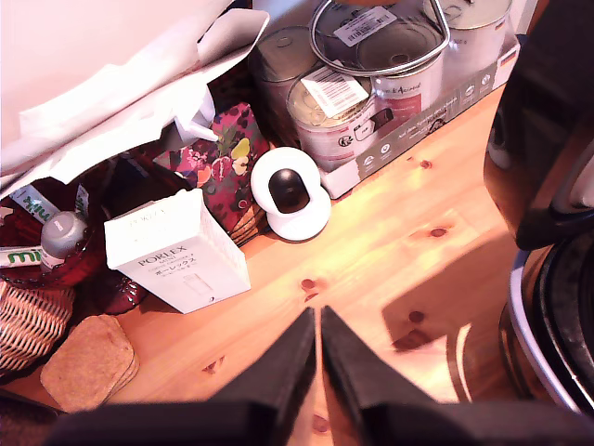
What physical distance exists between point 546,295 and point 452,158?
0.30 metres

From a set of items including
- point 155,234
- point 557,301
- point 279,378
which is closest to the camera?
point 279,378

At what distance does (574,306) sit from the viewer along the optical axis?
27.4cm

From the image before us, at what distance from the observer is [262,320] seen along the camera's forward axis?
1.545 ft

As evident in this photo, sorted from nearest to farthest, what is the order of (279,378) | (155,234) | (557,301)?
(279,378)
(557,301)
(155,234)

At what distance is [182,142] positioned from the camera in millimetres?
418

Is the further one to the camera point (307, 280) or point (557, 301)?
point (307, 280)

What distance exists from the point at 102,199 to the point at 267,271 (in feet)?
0.65

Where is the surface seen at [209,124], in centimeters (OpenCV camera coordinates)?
(-9.1, -9.7, 42.1)

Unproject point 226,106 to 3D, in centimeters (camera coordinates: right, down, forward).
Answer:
(-7.6, -12.0, 43.9)

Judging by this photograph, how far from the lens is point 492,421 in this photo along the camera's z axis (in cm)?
5.3

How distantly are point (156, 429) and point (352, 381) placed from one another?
0.04 meters

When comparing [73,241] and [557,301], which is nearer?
[557,301]

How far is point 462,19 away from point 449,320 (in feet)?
1.16

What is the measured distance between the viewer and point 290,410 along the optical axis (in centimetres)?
8.4

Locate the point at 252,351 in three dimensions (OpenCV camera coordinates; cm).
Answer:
(-5.1, 14.1, 45.4)

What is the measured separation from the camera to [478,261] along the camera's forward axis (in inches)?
18.17

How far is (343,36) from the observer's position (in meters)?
0.53

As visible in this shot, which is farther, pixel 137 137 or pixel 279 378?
pixel 137 137

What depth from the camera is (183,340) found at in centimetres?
47.7

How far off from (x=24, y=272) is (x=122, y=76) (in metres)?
0.22

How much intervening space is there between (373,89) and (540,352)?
329mm

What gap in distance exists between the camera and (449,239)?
0.49m
